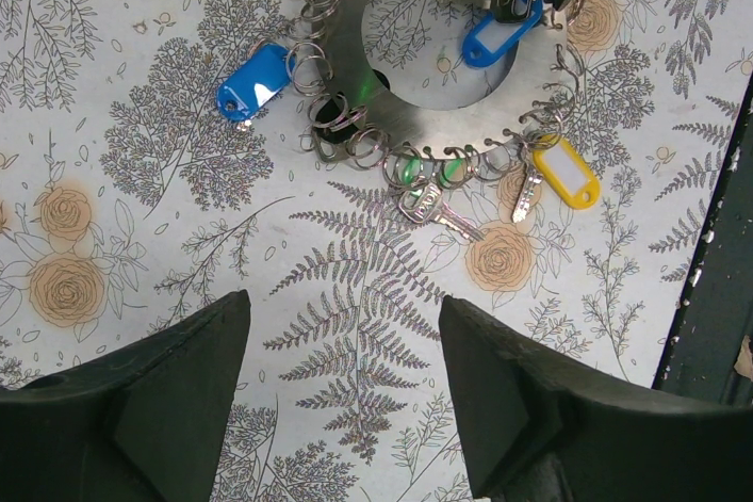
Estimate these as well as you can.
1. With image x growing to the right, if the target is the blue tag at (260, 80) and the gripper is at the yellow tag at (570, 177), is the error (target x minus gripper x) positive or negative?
negative
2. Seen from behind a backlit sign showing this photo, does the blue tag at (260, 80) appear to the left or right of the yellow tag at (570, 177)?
right
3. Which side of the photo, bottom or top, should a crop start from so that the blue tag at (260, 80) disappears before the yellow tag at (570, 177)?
top
